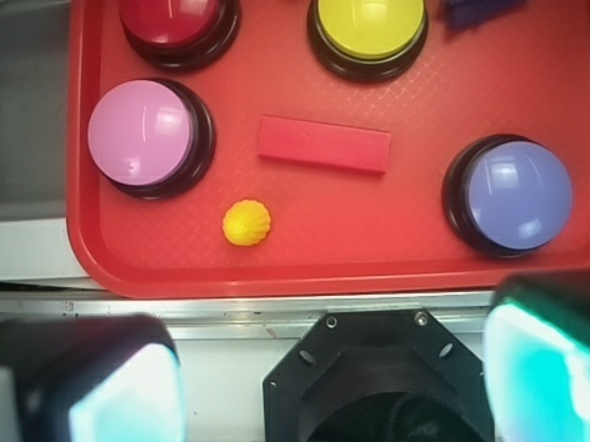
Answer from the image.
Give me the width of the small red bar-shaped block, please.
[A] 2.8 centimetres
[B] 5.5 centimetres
A
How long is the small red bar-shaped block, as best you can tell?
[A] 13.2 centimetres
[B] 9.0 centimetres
B
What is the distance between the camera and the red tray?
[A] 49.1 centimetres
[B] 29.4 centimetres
B
